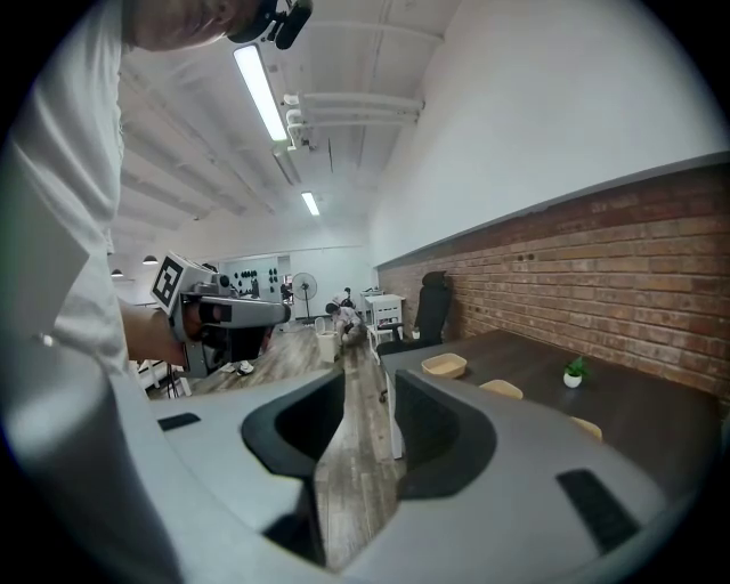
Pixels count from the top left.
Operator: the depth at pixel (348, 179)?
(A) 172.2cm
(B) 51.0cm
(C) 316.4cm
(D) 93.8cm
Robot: (C) 316.4cm
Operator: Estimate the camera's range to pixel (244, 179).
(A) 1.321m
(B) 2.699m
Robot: (B) 2.699m
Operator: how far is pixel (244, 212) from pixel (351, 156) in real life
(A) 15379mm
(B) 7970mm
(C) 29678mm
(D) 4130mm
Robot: (D) 4130mm
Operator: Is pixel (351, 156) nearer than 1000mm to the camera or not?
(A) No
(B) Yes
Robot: (A) No
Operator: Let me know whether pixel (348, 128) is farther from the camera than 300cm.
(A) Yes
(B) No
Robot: (B) No
